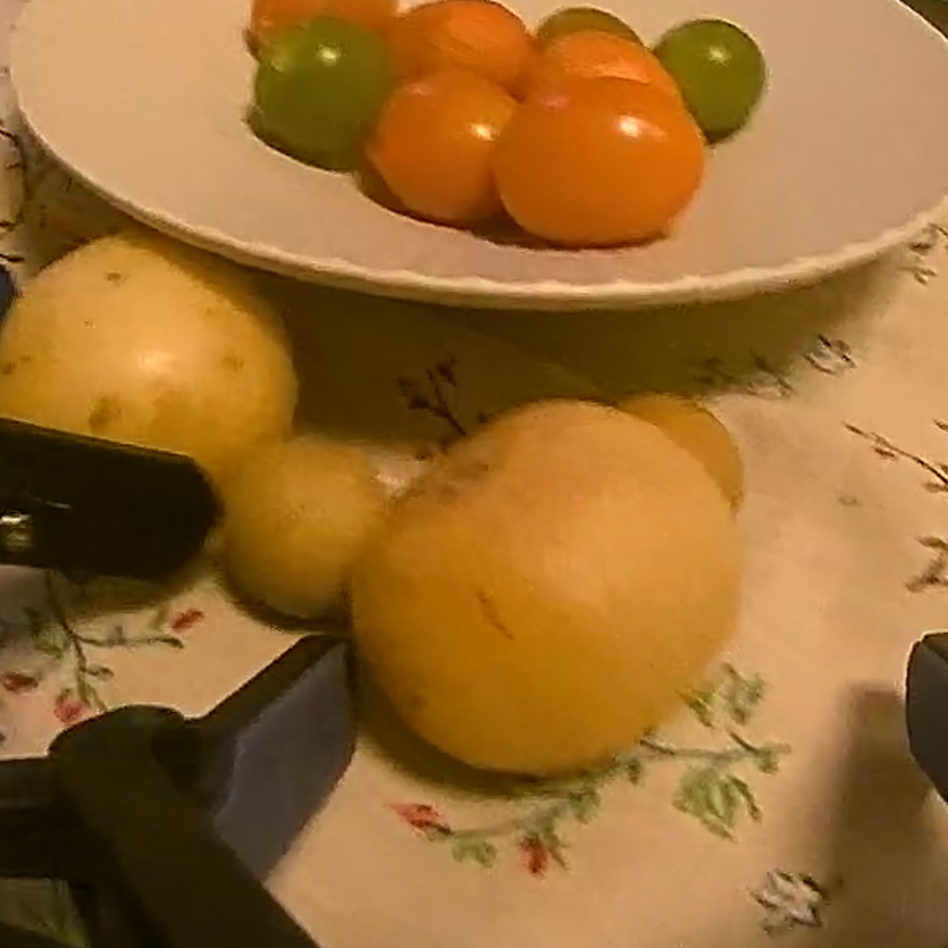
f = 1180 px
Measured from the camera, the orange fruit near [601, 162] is 20.6 cm away.
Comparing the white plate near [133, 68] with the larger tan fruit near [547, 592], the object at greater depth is the white plate.
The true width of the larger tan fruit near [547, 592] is 4.9 cm.
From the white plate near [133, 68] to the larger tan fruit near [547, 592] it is 16.6 cm.
